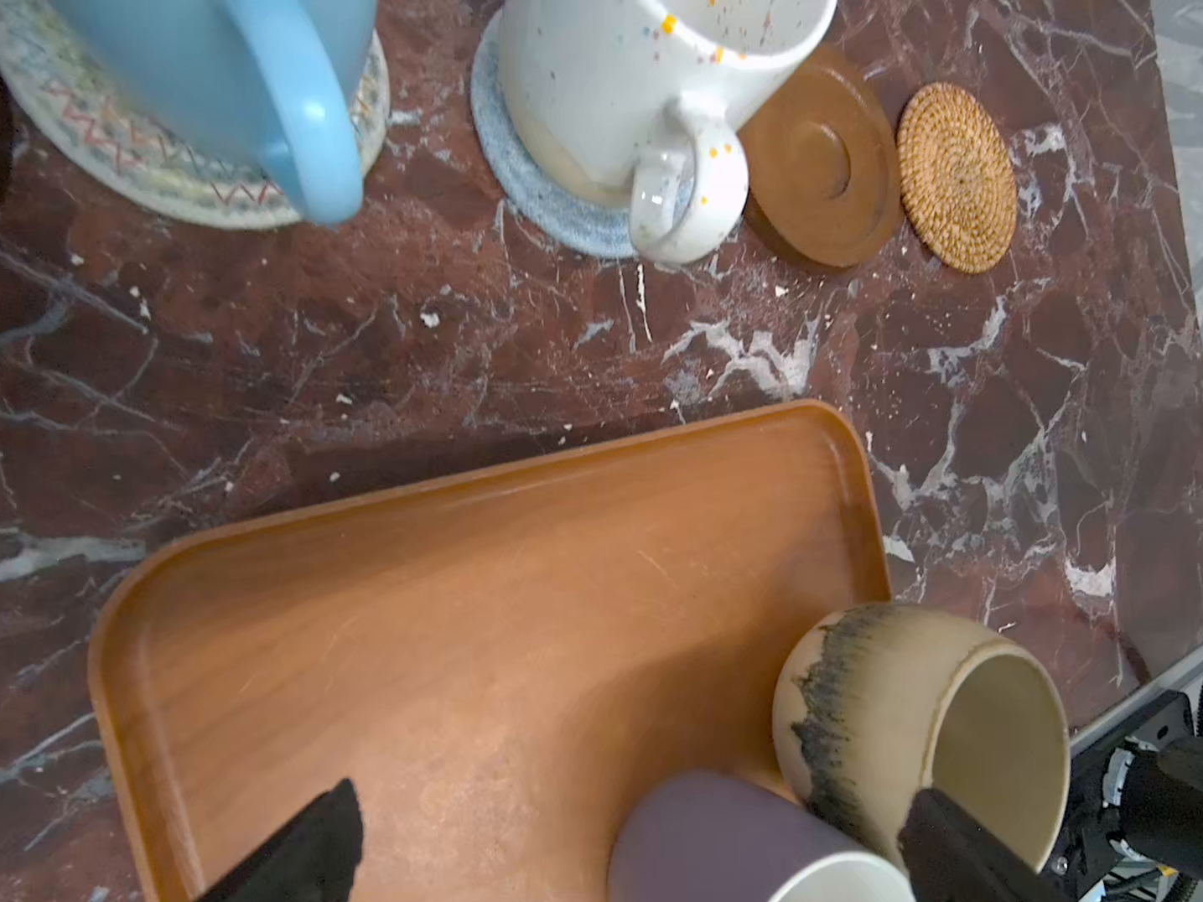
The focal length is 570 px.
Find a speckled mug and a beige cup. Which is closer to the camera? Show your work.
Speckled mug: at (630, 81), depth ≈ 16.3 cm
Beige cup: at (915, 700), depth ≈ 19.2 cm
Comparison: 16.3 < 19.2
Closer: speckled mug
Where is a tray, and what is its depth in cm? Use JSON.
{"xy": [507, 640], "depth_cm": 21.7}
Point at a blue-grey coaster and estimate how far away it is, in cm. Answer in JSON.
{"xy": [591, 228], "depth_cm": 23.7}
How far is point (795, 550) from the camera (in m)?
0.28
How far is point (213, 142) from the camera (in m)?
0.17
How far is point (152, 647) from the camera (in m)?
0.17
